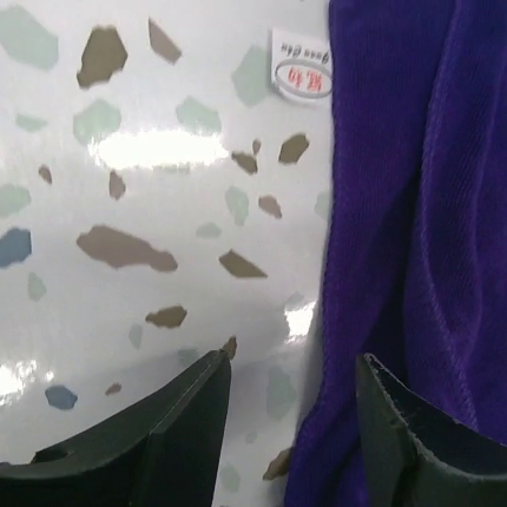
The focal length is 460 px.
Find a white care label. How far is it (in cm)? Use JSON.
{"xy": [302, 59], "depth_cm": 16.7}
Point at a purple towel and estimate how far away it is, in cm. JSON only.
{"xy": [448, 93], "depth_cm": 16.8}
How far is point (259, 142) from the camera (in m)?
0.16
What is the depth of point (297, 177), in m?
0.17
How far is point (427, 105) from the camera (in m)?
0.17
